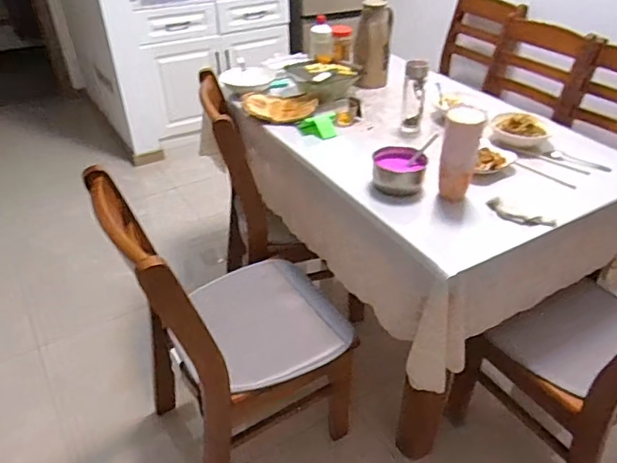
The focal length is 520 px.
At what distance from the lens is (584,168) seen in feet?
4.51

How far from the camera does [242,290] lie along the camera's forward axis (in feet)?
4.63

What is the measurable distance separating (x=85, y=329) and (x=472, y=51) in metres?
2.25

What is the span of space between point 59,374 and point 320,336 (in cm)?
97.9

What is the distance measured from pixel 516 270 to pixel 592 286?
1.521 feet

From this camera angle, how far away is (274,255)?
1.63 metres

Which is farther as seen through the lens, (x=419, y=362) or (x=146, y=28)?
(x=146, y=28)

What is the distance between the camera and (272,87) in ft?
5.89

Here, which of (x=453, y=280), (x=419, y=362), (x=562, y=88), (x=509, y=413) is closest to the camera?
(x=453, y=280)

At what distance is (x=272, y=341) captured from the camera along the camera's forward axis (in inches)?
54.55

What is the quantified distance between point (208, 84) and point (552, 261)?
1.12 metres

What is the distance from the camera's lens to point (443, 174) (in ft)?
4.01

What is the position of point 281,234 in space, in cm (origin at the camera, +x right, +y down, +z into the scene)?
(-8.3, 0.9, 162.1)

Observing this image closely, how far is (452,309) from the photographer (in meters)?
1.08

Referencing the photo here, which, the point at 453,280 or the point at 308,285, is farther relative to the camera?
the point at 308,285

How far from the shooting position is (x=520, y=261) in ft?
3.78

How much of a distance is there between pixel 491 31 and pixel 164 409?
89.84 inches

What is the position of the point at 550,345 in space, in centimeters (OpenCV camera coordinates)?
(72.0, 33.8, 150.2)

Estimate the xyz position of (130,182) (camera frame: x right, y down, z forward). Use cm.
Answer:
(-92.4, -25.4, 273.8)

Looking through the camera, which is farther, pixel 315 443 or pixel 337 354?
pixel 315 443

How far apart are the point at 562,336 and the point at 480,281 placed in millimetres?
578

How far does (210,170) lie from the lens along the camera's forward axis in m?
2.72

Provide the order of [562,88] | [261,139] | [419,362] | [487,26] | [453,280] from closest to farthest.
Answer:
[453,280] → [419,362] → [261,139] → [562,88] → [487,26]
